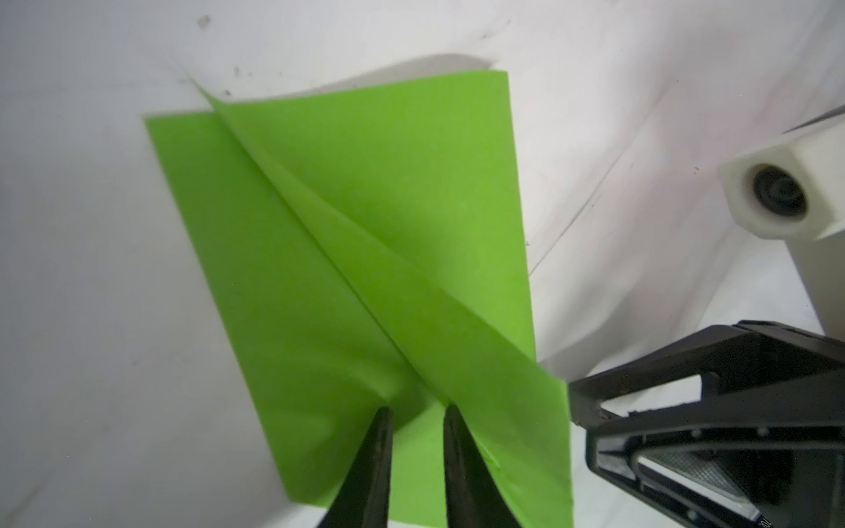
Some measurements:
Prompt: I'd like the distance from the camera to the green paper seen at <347, 199>.
Response: The green paper seen at <347, 199> sits about 3.2 inches away.

Prompt: Is the pointing axis of your fingers within 2 inches of the green paper seen at <347, 199>? Return a boolean.
Response: false

